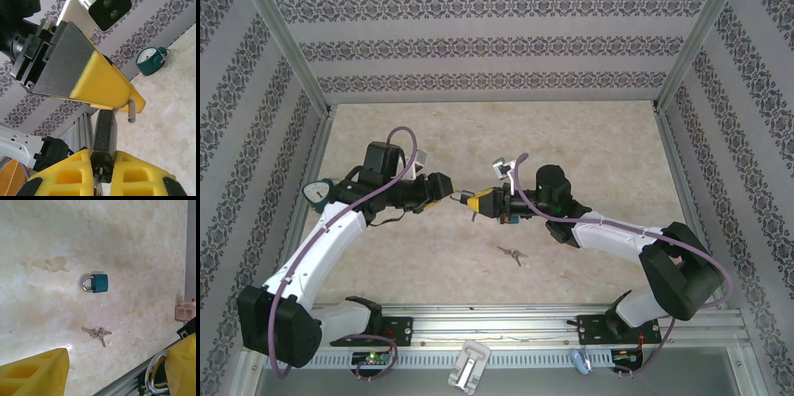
Figure out the distance from the fingertips to the blue padlock at x=98, y=283.
Answer: Close to 242 millimetres.
